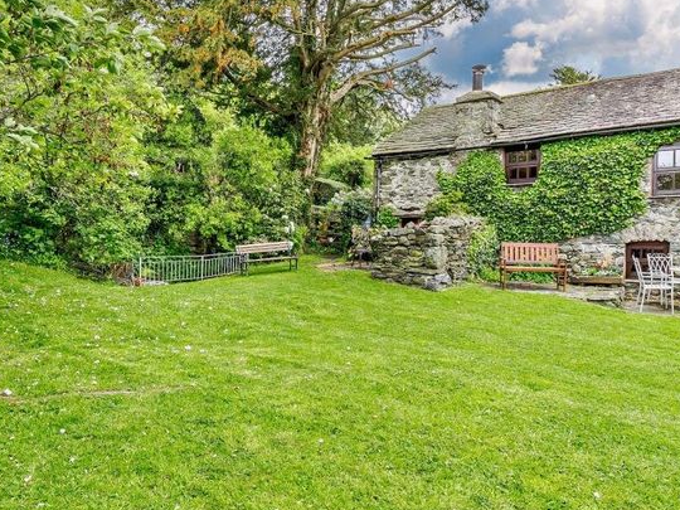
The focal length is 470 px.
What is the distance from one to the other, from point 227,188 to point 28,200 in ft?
23.5

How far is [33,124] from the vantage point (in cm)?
428

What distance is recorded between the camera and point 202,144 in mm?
17030

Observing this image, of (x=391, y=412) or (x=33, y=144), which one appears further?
(x=391, y=412)

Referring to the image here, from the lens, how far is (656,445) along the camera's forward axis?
4.67m

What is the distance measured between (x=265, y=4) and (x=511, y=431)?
15.7m

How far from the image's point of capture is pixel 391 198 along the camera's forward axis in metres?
19.2

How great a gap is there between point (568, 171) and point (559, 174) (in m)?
0.25

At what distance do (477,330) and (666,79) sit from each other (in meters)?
13.2

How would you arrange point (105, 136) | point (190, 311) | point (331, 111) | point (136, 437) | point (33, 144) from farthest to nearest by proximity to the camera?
point (331, 111) → point (190, 311) → point (105, 136) → point (136, 437) → point (33, 144)

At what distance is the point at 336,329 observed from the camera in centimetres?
801

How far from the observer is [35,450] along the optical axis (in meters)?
3.27

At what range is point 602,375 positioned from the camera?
671 cm

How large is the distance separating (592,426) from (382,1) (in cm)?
1773

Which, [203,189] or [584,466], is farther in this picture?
[203,189]

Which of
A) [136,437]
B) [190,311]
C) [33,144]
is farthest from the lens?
[190,311]

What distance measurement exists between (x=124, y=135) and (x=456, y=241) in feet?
34.0

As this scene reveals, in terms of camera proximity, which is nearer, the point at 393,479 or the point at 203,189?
the point at 393,479

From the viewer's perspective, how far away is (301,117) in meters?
20.6

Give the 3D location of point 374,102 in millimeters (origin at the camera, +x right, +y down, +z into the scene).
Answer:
(1564, -7553, 23889)

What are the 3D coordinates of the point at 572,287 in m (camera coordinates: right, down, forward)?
(6.55, 0.95, 14.67)

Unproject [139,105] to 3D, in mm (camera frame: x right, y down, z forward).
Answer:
(-3993, -2973, 8854)

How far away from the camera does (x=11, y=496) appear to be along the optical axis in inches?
108
